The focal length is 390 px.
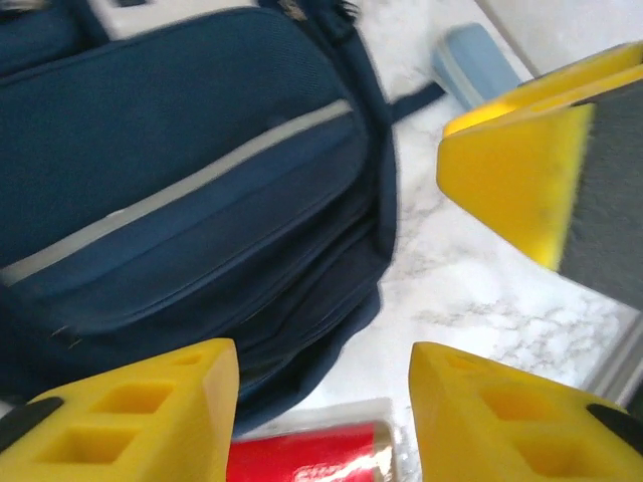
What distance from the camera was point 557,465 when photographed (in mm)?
60

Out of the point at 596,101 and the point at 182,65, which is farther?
the point at 182,65

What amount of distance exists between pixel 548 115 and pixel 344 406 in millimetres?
268

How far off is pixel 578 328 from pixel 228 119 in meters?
0.397

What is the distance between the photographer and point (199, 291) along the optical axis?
0.237m

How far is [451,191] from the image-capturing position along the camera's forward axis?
106mm

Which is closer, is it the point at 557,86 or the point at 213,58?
the point at 557,86

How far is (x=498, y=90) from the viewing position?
1.412ft

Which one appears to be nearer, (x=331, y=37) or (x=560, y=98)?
(x=560, y=98)

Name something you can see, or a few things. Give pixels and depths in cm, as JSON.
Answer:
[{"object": "grey-blue pencil case", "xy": [477, 65], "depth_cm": 43.3}, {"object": "flat red box", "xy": [312, 457], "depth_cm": 26.5}]

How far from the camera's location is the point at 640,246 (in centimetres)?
7.7

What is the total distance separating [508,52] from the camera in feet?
1.714

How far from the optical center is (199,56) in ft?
0.871

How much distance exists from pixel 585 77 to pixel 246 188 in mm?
184

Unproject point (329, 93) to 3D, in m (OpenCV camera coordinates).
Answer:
(0.006, -0.105, 0.284)

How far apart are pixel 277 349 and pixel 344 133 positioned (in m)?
0.153

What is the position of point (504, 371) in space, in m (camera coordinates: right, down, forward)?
(0.036, 0.026, 0.076)

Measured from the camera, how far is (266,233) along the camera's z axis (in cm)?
24.5
